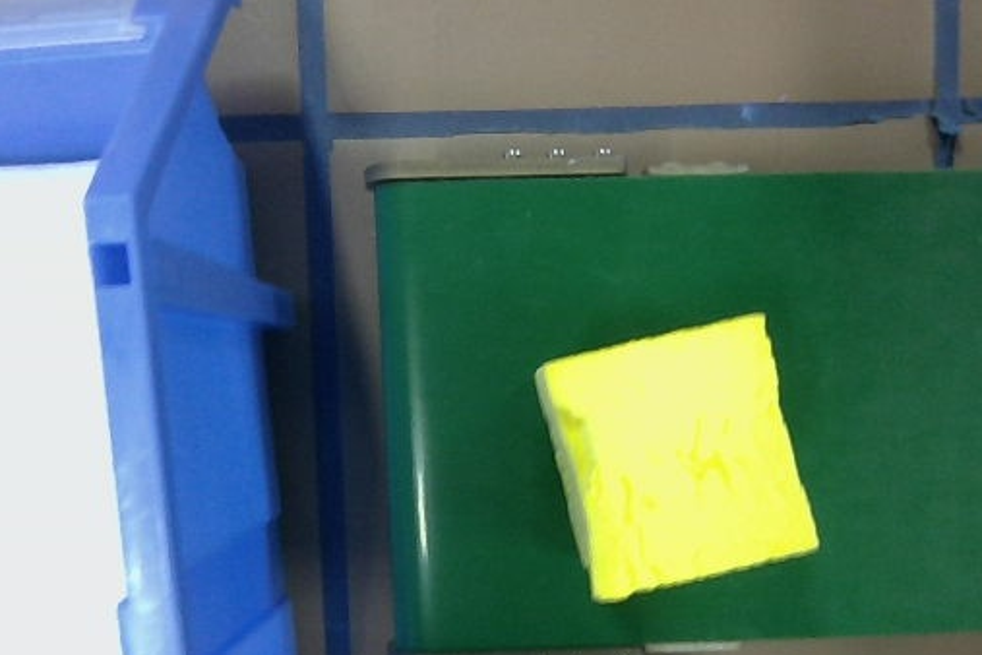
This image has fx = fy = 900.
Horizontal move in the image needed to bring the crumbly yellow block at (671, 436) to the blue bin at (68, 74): left.
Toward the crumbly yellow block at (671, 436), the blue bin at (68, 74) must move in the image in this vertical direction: down.
